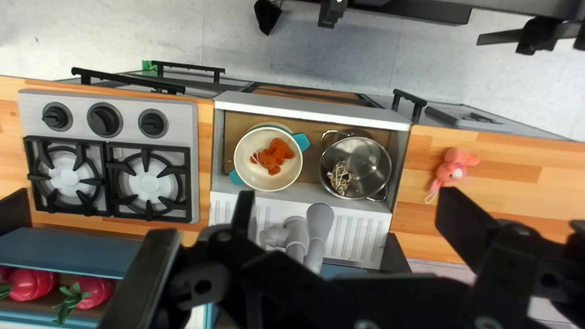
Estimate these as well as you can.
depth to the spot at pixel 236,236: 4 in
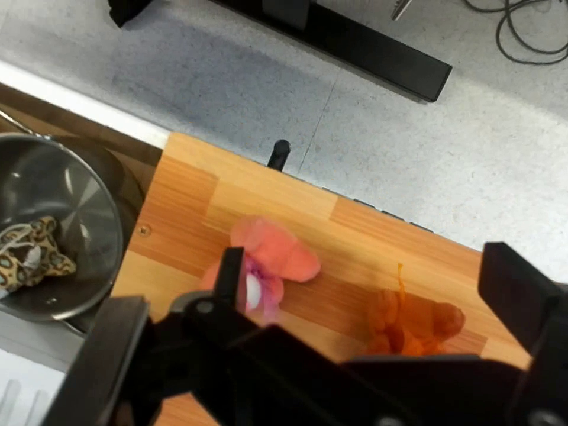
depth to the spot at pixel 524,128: 33 in
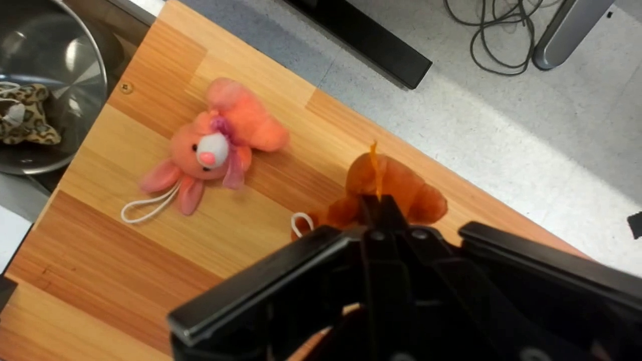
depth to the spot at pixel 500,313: 3 in
